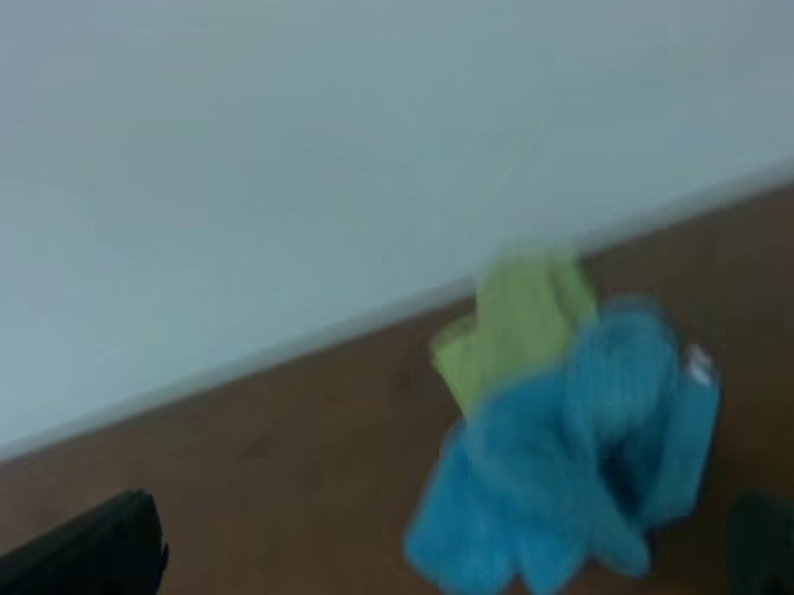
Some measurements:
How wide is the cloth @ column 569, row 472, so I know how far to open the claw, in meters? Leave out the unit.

0.129

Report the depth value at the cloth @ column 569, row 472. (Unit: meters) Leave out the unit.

0.331

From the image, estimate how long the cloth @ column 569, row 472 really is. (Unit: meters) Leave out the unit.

0.218

